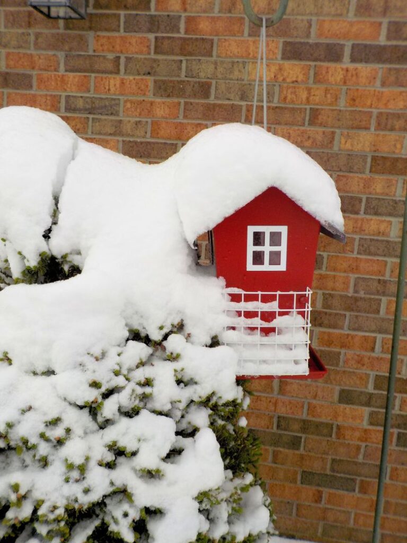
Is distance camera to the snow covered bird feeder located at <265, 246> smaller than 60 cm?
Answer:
No.
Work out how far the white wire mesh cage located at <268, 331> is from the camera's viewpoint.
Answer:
That's 118.5 cm.
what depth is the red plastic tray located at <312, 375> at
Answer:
Close to 119.2 cm.
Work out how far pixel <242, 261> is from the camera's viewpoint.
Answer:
About 116.5 cm.
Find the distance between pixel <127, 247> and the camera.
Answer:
Looks like 112.1 cm.
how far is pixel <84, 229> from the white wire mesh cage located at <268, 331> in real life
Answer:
37.2 cm
